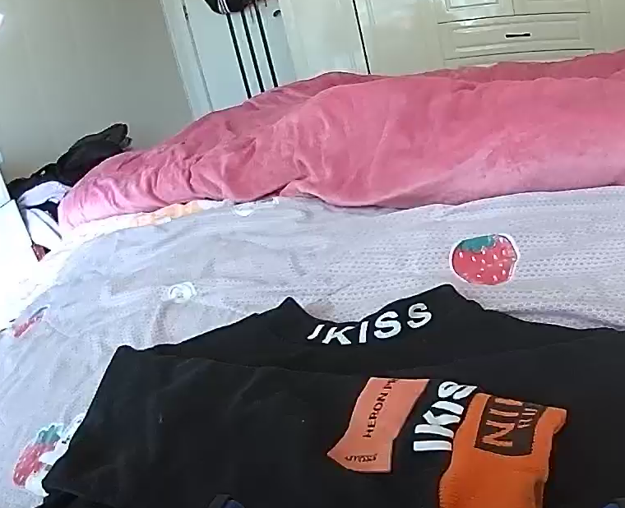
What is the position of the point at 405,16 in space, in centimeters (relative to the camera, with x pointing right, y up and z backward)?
(41.4, 129.3, -246.3)

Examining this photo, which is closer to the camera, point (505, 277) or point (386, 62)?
point (505, 277)

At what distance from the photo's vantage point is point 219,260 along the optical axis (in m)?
0.582

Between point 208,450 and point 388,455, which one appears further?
point 208,450

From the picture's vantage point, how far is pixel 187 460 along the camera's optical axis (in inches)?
10.93

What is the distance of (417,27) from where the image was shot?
247.3cm

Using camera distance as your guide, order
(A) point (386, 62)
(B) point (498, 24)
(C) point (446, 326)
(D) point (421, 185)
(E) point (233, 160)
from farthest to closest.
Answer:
(A) point (386, 62) → (B) point (498, 24) → (E) point (233, 160) → (D) point (421, 185) → (C) point (446, 326)

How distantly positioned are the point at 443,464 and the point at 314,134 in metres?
0.555

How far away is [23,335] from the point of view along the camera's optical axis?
23.31 inches

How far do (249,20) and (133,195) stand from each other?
2724mm

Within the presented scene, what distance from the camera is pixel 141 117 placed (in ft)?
10.097

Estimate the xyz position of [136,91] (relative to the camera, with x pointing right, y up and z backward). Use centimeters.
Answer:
(-116.2, 108.3, -302.8)

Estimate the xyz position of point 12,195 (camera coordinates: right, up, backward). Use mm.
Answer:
(-1176, 294, -1721)

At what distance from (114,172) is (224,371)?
0.923 m

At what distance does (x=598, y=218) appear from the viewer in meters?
0.421

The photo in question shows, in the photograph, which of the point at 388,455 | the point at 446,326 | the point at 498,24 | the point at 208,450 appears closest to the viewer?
the point at 388,455

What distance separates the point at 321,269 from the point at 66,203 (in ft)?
3.032

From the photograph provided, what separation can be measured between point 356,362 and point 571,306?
0.160 m

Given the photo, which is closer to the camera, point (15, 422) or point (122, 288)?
point (15, 422)

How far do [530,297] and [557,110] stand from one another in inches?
9.92

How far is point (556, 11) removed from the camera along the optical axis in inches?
87.38

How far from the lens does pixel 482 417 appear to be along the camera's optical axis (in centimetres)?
23.9

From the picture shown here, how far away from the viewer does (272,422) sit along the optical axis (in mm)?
291
